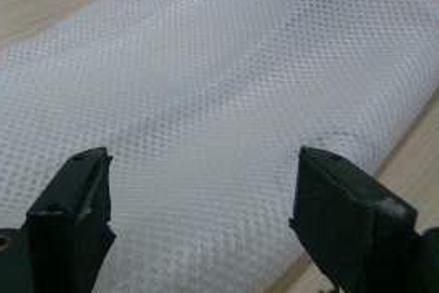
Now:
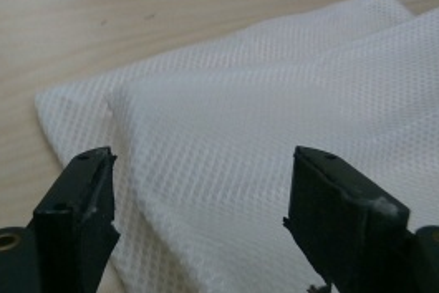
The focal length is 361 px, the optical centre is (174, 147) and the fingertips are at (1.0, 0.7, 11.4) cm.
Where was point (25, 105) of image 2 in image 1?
out of view
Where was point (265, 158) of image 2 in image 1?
[78, 139]
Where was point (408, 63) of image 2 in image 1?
[225, 11]
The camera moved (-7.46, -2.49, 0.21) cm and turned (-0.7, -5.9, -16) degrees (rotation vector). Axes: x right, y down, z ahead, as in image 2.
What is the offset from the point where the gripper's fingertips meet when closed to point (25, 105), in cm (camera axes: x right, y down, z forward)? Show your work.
Match in image 1: out of view, so can't triangulate
Depth by eye: about 20.2 cm
Right of the camera = (x - centre x) * depth / focal length = (25 - 174) * 20.2 / 361 = -8.3 cm
Down from the camera = (y - centre y) * depth / focal length = (105 - 147) * 20.2 / 361 = -2.4 cm
From the fingertips = (right, down, depth) - fingertips = (-8.3, -2.4, 20.2) - (1.0, 0.7, 11.4) = (-9.3, -3.1, 8.8) cm
If I closed now, would that point be between the fingertips? no
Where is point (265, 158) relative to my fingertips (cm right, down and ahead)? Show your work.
Match in image 1: (78, 139)
Lens distortion: small
With the camera's turn undone = (78, 139) rotated by (0.7, 5.9, 16) degrees = (123, 114)
Shift in x = 123 - 265 = -142 px
Pixels from centre = 123 - 174 = -51 px
Depth = (focal length * move right - pixels from centre * move ahead) / shift = (361 * (-7.46) - (-51) * 0.21) / (-142) = (-2693.06 - (-10.71)) / (-142) = -2682.35 / (-142) = 18.9 cm
Right of the camera = (x - centre x) * depth / focal length = (265 - 174) * 18.9 / 361 = 4.8 cm
Down from the camera = (y - centre y) * depth / focal length = (158 - 147) * 18.9 / 361 = 0.6 cm
From the fingertips = (right, down, depth) - fingertips = (4.8, 0.6, 18.9) - (1.0, 0.7, 11.4) = (3.8, -0.1, 7.5) cm
If I closed now, would that point be between the fingertips? no
